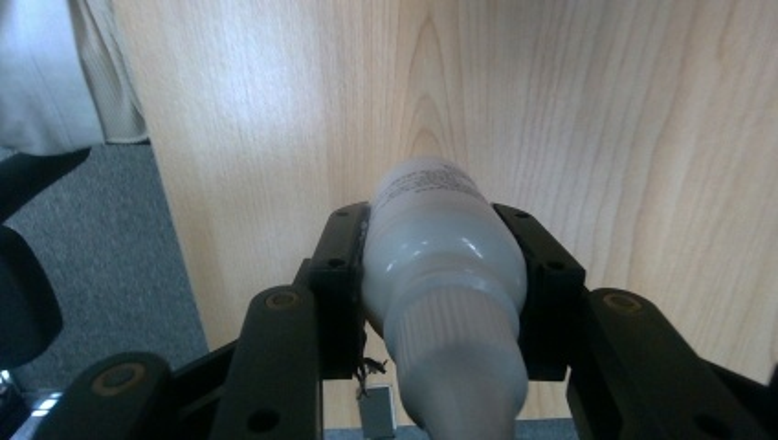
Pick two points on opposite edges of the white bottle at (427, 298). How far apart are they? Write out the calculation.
Real size ≈ 3.0 cm
Opposite edges: (364, 298), (523, 298)
Size in pixels = 523 - 364 = 159 px
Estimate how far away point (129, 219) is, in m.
0.844
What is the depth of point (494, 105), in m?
0.180
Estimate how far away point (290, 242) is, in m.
0.206
